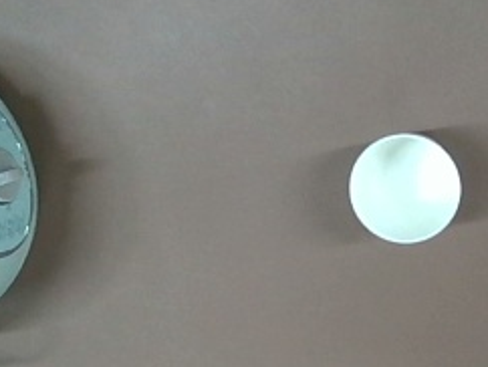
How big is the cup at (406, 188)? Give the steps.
Physical span ≈ 7.9 cm
Endpoints: (349, 188), (460, 188)
Span in the image = 460 − 349 = 111 px
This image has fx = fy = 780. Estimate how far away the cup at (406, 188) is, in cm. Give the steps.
Distance from the camera = focal length × physical span / span in the image = 780 × 7.9 / 111 = 55.5 cm
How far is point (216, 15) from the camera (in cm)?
61.4
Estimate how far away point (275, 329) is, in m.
0.664
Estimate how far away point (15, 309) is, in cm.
68.6
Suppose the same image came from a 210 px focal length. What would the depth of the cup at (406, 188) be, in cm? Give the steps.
Distance from the camera = focal length × physical span / span in the image = 210 × 7.9 / 111 = 14.9 cm
